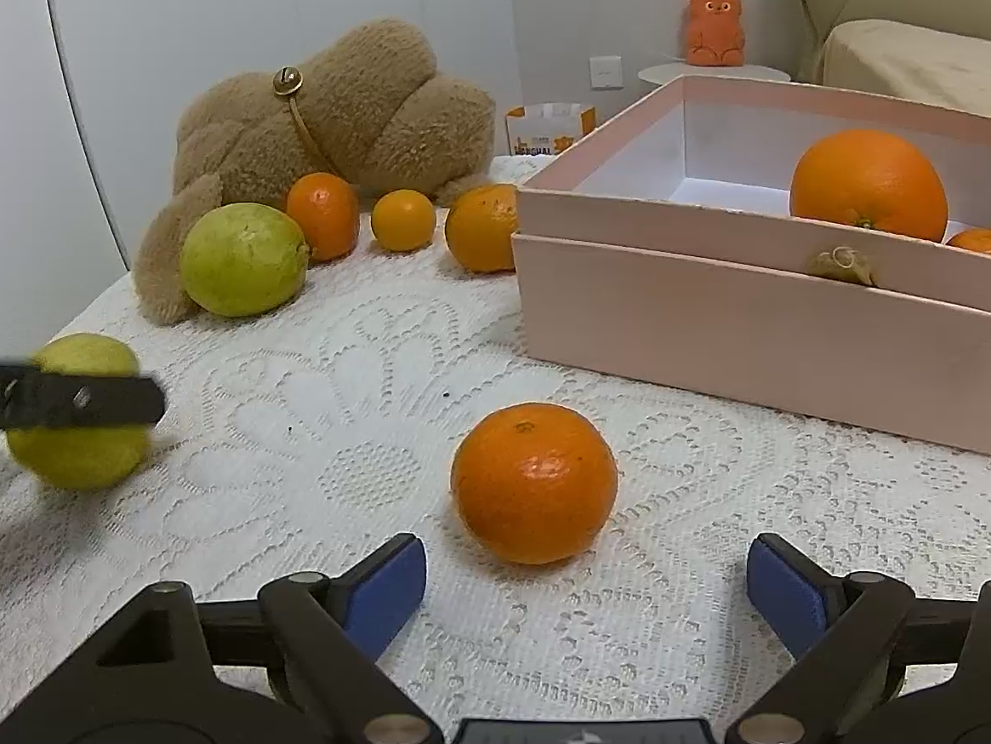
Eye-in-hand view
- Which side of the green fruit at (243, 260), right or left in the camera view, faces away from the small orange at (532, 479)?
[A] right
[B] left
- B
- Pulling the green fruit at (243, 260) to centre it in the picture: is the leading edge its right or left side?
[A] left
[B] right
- B
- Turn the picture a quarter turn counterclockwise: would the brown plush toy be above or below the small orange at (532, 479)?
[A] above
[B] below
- B
